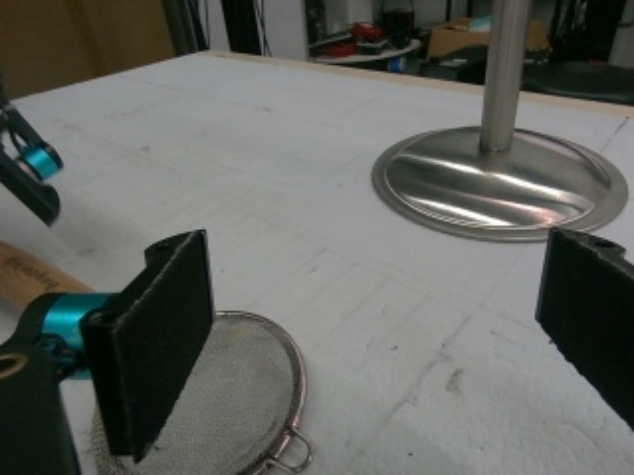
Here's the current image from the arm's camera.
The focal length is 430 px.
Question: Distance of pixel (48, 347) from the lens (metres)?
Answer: 0.065 metres

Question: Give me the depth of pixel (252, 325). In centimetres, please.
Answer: 18.0 centimetres

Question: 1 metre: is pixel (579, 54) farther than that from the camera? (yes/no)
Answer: Yes

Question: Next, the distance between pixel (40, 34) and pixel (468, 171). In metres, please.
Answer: 1.779 metres

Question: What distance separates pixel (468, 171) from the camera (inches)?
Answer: 9.9 inches

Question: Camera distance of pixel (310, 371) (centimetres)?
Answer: 15.8 centimetres

